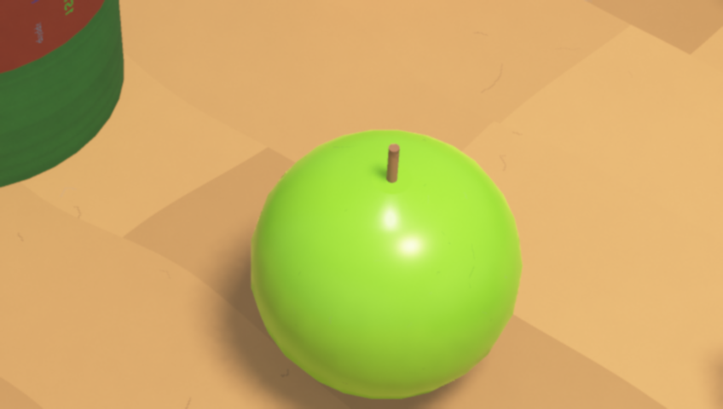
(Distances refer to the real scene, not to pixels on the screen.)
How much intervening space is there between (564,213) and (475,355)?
3.06 inches

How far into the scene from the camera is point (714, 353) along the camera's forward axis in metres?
0.46

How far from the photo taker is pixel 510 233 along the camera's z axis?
16.82 inches

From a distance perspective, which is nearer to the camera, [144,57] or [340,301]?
[340,301]

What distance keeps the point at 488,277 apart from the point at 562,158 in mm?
95

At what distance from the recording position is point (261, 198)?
49.1cm

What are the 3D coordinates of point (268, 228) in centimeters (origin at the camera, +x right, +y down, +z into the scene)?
(-2.1, 0.5, 42.5)

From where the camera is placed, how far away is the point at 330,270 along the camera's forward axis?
1.348 feet

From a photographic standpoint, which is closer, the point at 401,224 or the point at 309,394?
the point at 401,224

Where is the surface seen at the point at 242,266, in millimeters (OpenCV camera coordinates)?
(-30, 16, 475)

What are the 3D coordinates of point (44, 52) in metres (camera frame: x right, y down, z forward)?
(-0.078, -0.038, 0.466)

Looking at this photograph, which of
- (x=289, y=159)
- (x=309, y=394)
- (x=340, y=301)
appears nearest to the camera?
(x=340, y=301)

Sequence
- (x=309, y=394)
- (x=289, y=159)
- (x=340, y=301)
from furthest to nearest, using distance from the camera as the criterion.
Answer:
(x=289, y=159) > (x=309, y=394) > (x=340, y=301)

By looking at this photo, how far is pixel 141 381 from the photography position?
17.73 inches

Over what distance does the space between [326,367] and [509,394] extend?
0.174 feet

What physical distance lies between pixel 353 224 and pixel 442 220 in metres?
0.02

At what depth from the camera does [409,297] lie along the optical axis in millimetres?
409

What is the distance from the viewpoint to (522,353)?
46.0cm

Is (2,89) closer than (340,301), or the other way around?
(340,301)

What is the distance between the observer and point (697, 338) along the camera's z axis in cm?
46.5

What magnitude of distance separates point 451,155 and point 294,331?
0.177 ft

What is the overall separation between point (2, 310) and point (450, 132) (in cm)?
13.0

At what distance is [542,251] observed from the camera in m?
0.48
